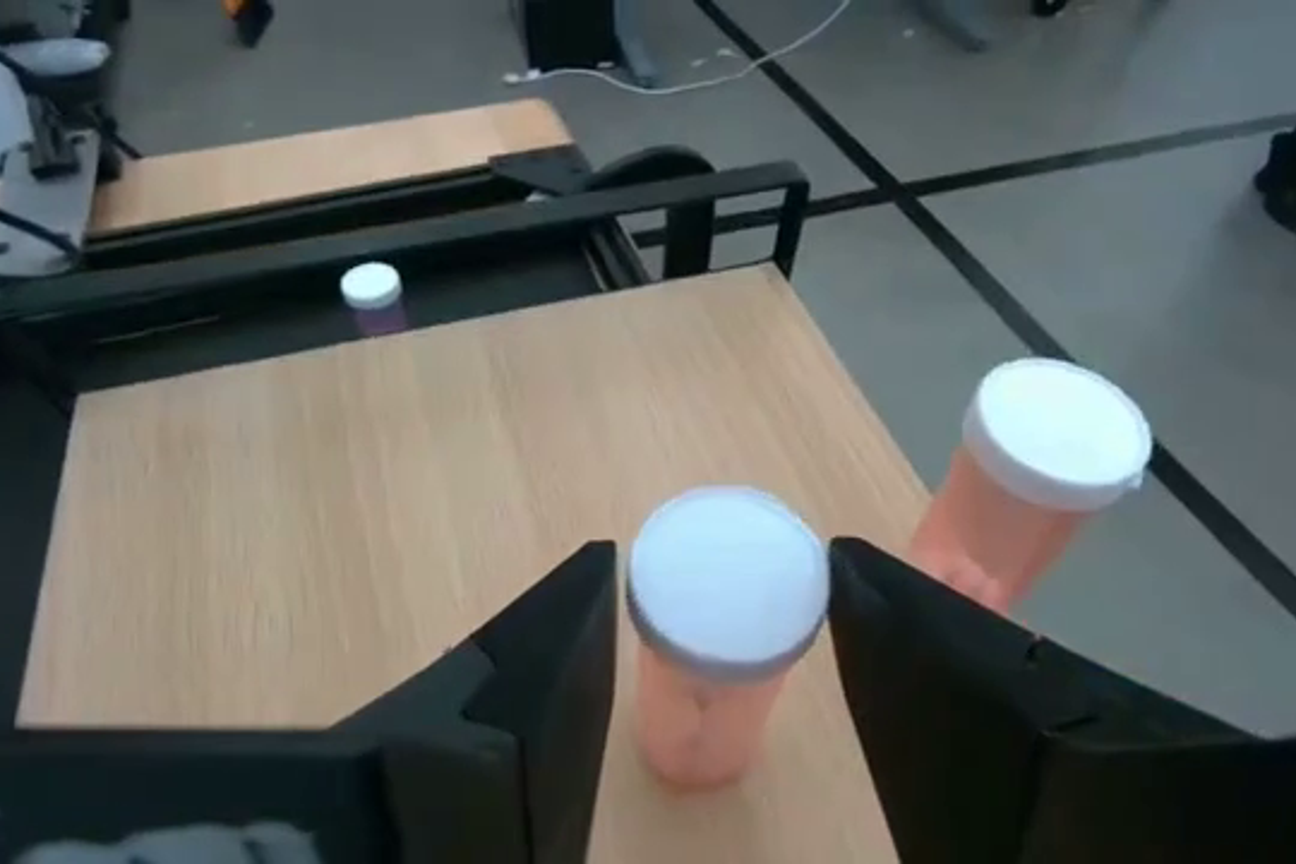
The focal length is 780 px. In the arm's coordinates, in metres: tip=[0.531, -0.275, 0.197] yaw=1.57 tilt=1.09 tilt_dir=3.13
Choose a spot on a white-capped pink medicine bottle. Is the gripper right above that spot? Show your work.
White-capped pink medicine bottle: pixel (716, 630)
Going straight down, the gripper lands at: (721, 568)
Gap right in the picture ≈ -0.001 m
Gap up in the picture ≈ -0.012 m
Picture right, in the arm's axes = (cos(yaw), sin(yaw)) = (cos(1.57), sin(1.57)) = (0.001, 1.000)
Picture up, in the arm's axes = (-sin(yaw), cos(yaw)) = (-1.000, 0.001)
Move = gap right * picture right + gap up * picture up = -0.001 * (0.001, 1.000) + (-0.012) * (-1.000, 0.001) = (0.012, -0.001) m
New position = tip + move = (0.531, -0.275) + (0.012, -0.001) = (0.543, -0.276) m
Distance to move = sqrt(0.012^2 + (-0.001)^2) = 0.012 m
Lined up (within 0.02 m)? 0.012 < 0.02, so yes
